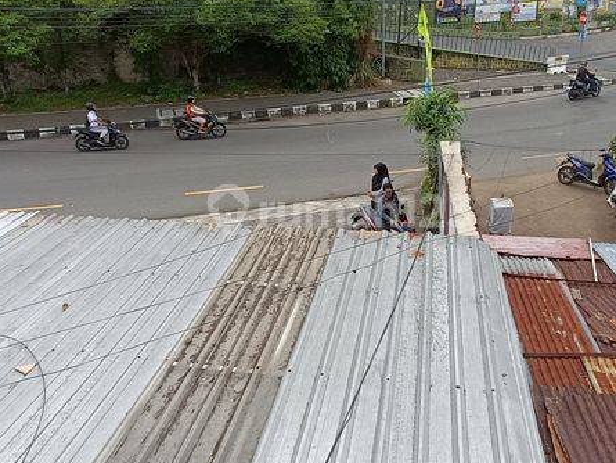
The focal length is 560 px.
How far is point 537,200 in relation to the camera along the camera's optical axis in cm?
1023

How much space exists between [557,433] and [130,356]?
2353 mm

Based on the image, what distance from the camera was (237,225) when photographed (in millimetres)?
4844

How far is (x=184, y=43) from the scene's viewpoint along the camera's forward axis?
57.4 feet

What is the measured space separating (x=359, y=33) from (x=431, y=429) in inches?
680

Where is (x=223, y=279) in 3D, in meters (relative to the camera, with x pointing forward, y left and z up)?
(4.04, 0.60, -0.34)

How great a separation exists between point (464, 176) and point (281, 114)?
10903 mm

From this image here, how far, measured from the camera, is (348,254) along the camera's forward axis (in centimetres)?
429

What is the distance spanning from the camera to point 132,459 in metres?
2.64

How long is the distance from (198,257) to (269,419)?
6.00 ft

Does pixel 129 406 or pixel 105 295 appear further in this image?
pixel 105 295

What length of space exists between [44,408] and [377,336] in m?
1.81

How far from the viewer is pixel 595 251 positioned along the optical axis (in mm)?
4971

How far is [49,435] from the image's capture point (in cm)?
278

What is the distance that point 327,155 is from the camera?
13785mm

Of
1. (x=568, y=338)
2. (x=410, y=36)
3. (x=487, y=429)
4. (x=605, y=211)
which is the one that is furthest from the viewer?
(x=410, y=36)

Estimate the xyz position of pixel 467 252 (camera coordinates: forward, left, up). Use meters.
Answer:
(4.24, -1.23, -0.16)

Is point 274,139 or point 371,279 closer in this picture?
point 371,279

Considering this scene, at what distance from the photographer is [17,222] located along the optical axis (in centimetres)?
506

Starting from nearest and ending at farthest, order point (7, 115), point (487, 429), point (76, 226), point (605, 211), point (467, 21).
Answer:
point (487, 429) → point (76, 226) → point (605, 211) → point (7, 115) → point (467, 21)

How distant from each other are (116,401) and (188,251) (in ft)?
5.32

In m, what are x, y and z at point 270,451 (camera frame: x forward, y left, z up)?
(2.61, 0.17, -1.00)
